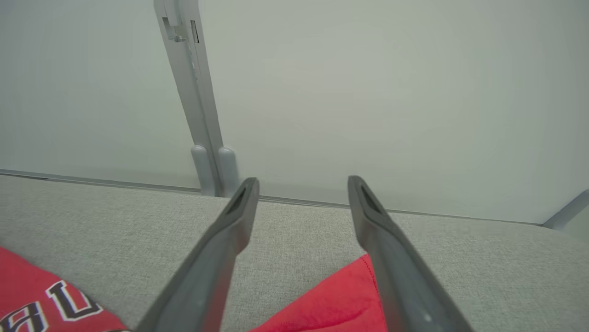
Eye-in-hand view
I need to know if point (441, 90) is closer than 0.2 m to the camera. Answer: No.
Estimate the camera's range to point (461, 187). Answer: 56.4 cm.
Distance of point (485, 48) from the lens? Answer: 36.3 cm.
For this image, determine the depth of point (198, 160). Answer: 55.7 cm.
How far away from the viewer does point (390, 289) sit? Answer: 6.3 cm.
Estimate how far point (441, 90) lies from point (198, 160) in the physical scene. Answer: 54.4 cm.
